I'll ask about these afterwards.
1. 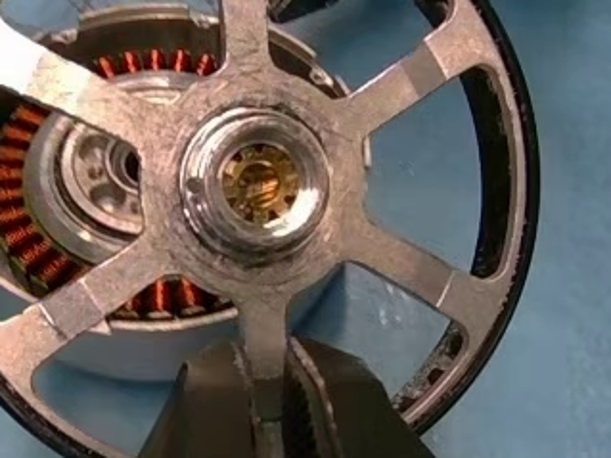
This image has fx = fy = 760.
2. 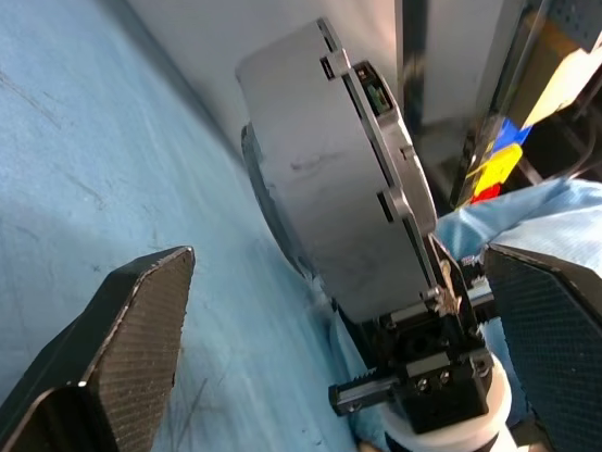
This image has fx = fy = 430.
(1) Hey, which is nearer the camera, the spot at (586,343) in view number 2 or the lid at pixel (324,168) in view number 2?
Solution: the spot at (586,343) in view number 2
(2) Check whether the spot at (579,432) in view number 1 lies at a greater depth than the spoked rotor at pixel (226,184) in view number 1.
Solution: yes
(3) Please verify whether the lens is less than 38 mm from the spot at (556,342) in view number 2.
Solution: no
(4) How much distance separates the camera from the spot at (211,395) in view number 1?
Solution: 79 mm
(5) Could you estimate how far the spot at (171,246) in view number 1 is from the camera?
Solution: 97 mm
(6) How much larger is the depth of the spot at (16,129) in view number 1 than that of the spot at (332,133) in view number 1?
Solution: 60 mm
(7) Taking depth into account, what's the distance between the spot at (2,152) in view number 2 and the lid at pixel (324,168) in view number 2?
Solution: 147 mm
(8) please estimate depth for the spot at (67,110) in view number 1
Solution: 96 mm
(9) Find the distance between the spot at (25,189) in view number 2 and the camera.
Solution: 173 mm
